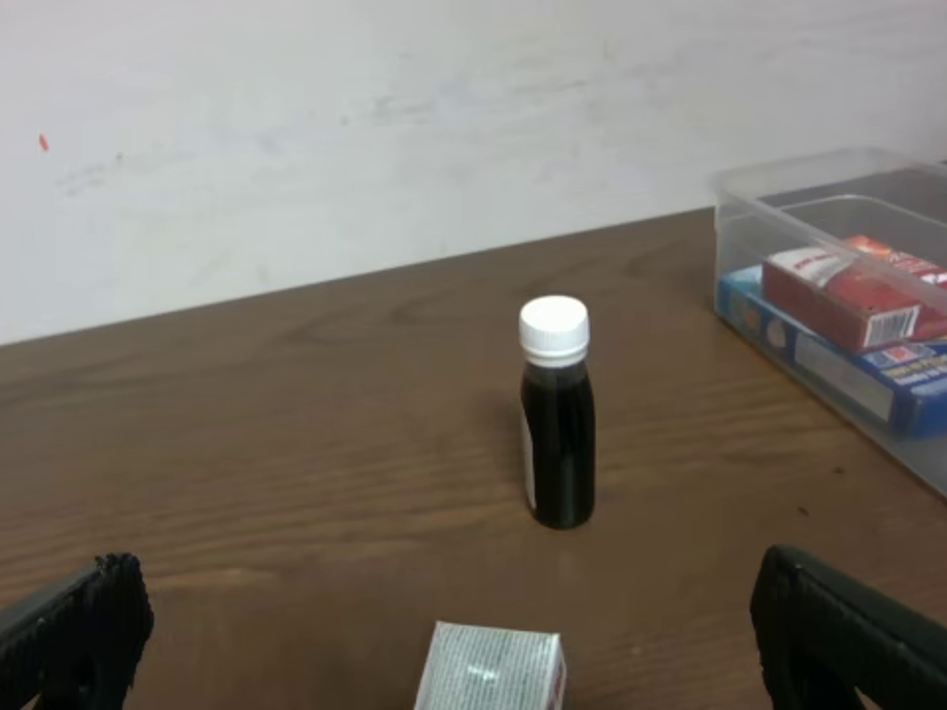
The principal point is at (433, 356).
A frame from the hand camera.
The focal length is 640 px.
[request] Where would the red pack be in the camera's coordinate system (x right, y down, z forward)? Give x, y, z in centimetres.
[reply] (21.5, -3.9, 35.8)
